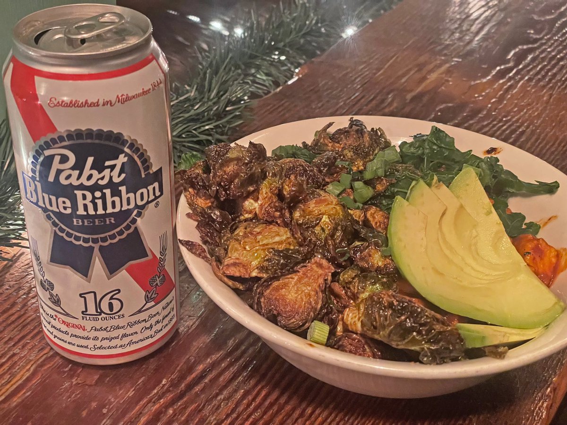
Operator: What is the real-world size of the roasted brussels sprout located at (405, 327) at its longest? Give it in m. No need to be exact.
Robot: 0.05 metres
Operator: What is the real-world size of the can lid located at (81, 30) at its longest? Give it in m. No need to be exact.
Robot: 0.05 metres
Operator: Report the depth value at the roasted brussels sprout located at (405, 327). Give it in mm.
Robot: 363 millimetres
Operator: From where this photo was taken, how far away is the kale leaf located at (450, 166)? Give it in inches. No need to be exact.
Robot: 19 inches
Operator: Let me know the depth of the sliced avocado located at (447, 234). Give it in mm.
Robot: 400 millimetres
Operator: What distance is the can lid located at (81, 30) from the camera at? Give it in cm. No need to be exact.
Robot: 34 centimetres
